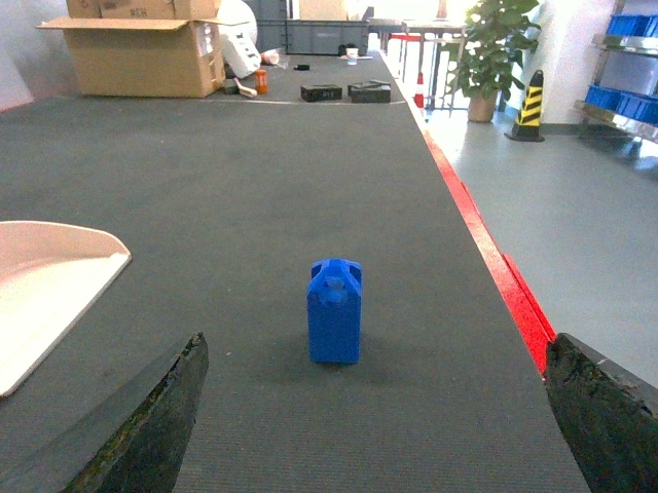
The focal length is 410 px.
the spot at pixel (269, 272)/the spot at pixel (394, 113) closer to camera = the spot at pixel (269, 272)
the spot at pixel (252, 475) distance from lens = 29 centimetres
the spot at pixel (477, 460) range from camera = 30 centimetres
